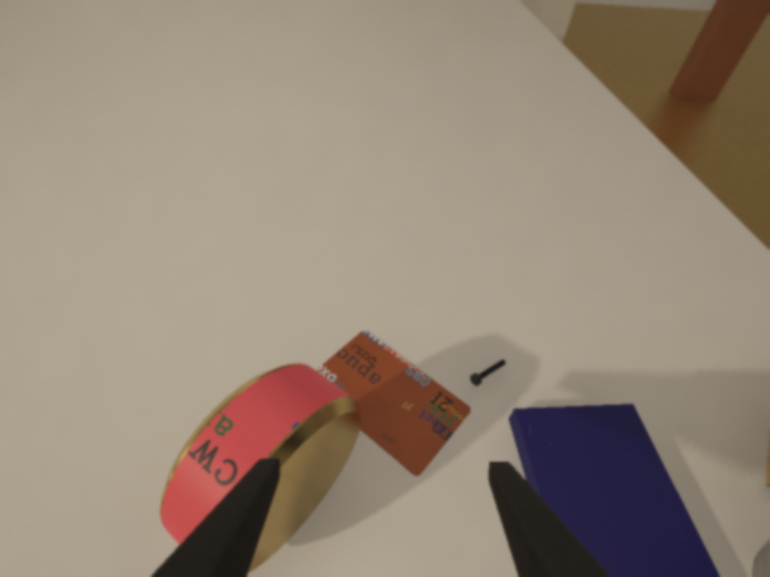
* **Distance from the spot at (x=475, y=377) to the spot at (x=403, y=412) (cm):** 4.9
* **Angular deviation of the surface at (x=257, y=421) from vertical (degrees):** 88
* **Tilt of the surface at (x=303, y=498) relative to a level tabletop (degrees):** 90
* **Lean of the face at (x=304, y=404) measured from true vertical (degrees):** 69
